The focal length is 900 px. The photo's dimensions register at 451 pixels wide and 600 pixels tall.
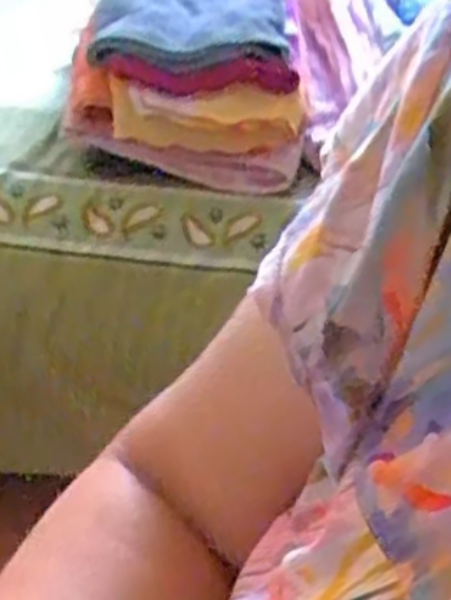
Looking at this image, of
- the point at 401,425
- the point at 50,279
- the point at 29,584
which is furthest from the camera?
the point at 50,279

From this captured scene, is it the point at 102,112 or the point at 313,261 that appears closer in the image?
the point at 313,261

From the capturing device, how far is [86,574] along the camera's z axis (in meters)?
0.321

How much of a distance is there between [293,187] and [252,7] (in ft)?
0.608

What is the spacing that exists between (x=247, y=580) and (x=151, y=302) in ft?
1.896

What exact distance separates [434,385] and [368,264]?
0.122 feet

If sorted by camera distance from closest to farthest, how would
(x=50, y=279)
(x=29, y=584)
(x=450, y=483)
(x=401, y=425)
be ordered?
(x=450, y=483) < (x=401, y=425) < (x=29, y=584) < (x=50, y=279)

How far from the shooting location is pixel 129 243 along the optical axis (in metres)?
0.860

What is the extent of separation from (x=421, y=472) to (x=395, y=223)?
0.067 metres

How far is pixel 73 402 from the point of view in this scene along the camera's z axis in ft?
2.887

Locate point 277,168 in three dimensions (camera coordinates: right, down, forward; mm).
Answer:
(50, -127, 884)

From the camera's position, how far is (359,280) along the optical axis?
0.811 feet

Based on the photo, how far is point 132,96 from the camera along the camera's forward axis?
82.1cm

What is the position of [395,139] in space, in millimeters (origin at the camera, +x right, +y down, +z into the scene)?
(47, -44, 251)

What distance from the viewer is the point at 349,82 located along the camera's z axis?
93.5 centimetres

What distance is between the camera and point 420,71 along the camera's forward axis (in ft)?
0.848

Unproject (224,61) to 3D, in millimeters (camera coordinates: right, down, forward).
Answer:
(-1, -221, 852)

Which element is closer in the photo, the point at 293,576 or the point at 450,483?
the point at 450,483

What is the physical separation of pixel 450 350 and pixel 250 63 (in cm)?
66.4

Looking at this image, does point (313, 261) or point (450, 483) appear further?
point (313, 261)

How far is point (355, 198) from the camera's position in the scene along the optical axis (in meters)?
0.256

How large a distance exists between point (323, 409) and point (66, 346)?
61.4cm

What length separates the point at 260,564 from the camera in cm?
29.7
